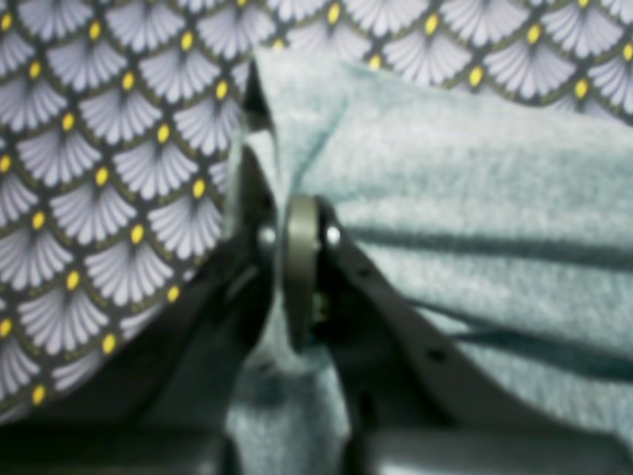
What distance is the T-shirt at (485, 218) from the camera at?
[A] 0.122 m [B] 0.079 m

A

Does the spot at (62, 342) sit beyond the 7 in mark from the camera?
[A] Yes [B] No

B

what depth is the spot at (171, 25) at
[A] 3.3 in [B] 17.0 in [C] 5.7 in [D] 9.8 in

C

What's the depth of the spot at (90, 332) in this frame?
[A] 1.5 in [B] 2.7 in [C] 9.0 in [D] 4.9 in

D

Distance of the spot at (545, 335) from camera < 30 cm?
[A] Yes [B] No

A

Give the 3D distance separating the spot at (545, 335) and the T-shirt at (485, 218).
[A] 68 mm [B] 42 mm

B

